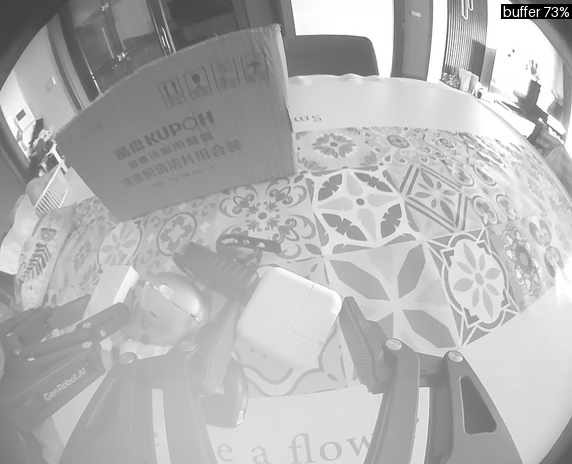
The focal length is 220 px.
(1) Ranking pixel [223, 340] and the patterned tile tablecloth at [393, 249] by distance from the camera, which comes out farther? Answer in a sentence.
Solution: The patterned tile tablecloth at [393, 249] is farther.
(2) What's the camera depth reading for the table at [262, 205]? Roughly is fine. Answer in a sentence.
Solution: It's 21 centimetres away.
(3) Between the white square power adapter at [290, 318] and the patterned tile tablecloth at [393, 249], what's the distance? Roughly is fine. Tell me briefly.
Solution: Roughly 11 centimetres.
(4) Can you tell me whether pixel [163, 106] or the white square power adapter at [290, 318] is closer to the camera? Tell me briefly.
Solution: Going with the white square power adapter at [290, 318].
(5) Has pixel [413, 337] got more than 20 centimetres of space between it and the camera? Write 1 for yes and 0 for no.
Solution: 0
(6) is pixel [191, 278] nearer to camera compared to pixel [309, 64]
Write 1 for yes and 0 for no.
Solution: 1
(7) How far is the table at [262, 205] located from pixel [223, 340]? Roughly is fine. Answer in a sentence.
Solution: It's about 15 centimetres.
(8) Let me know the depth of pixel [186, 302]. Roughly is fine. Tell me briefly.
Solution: 14 centimetres or so.
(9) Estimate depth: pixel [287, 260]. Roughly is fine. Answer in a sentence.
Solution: It's 17 centimetres away.
